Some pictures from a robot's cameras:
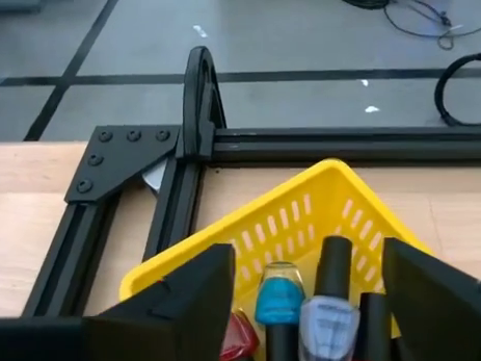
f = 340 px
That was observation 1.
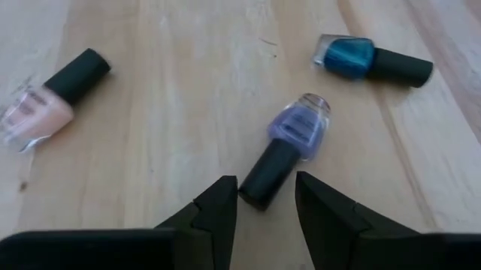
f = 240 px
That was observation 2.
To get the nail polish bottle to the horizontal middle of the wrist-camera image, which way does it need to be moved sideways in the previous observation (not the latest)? left
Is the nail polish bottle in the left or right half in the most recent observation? left
